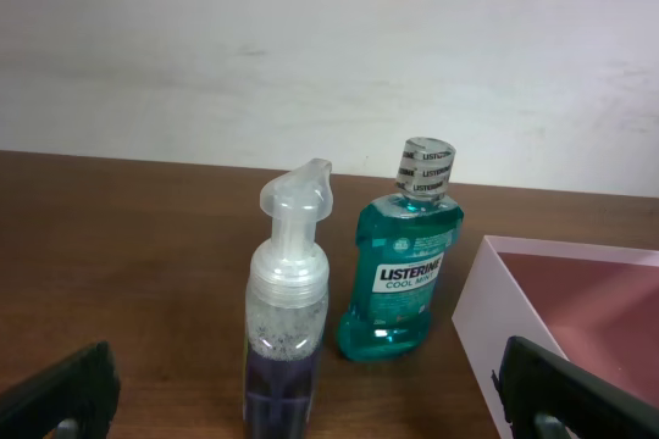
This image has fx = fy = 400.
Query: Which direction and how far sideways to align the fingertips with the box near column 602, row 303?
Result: right 26.0 centimetres
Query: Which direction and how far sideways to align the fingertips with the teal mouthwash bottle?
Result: right 6.1 centimetres
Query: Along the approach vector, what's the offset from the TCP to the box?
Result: 21.4 centimetres
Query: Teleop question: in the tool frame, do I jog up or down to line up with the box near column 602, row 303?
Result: down
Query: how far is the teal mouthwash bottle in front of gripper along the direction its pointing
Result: 15.2 centimetres
